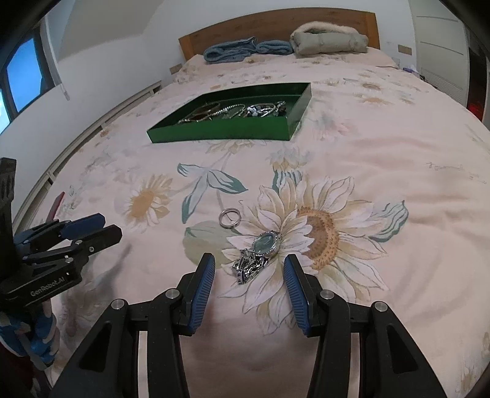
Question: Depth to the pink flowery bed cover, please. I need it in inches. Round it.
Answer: 6

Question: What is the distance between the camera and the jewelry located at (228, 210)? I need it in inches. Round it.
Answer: 7

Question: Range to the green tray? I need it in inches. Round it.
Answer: 12

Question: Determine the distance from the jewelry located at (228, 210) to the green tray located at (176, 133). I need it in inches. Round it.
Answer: 9

